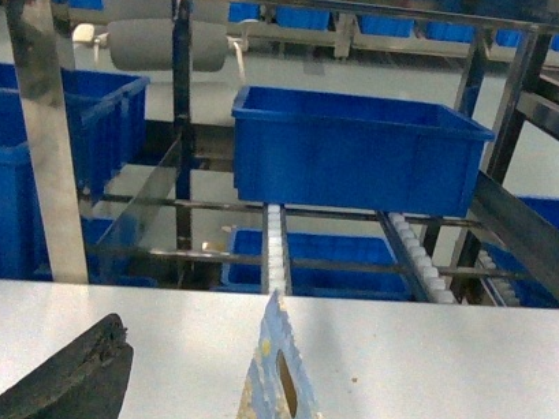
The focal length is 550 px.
The depth offset of the spot at x=547, y=227 relative to the spot at x=253, y=391 is 0.477 m.
The depth of the spot at x=145, y=396 is 0.477 m.
A string stretched from the spot at x=145, y=396 to the spot at x=536, y=104 would measure 0.943 m.
